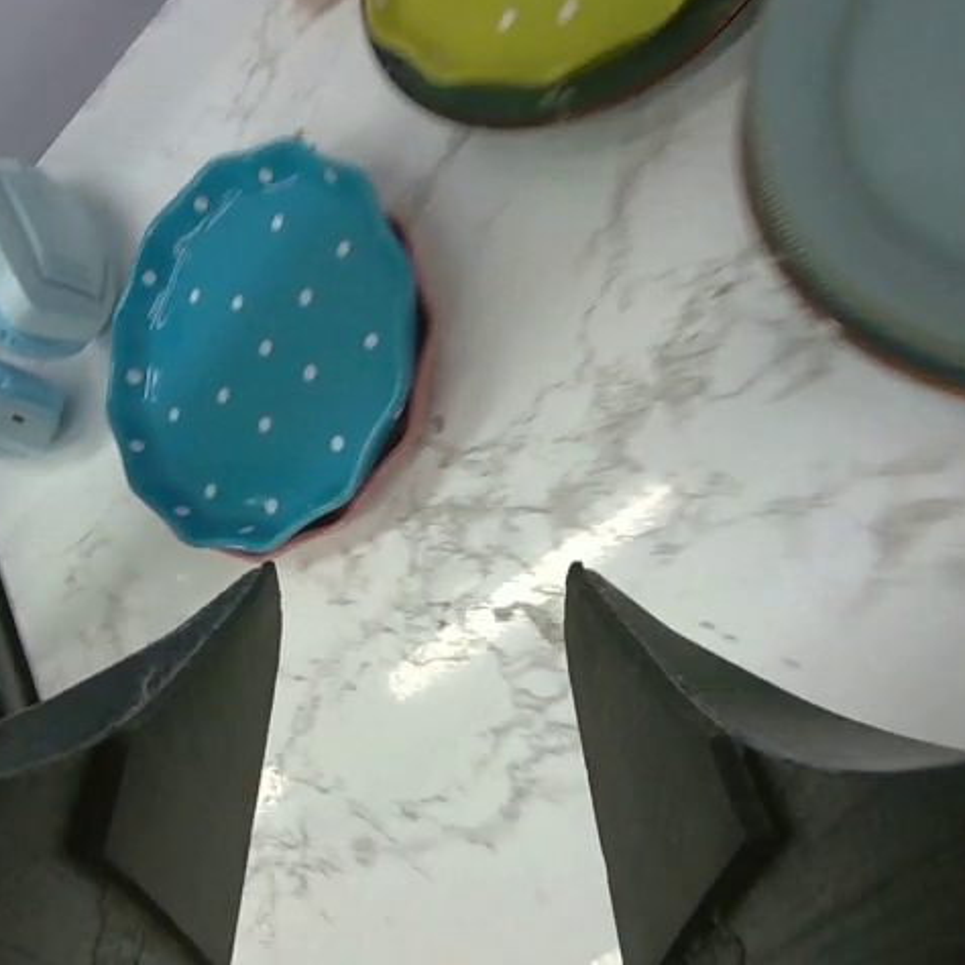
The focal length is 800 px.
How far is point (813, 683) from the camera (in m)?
0.28
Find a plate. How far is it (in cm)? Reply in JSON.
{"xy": [263, 332], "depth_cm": 39.3}
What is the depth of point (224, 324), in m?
0.41
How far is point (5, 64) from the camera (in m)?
0.55
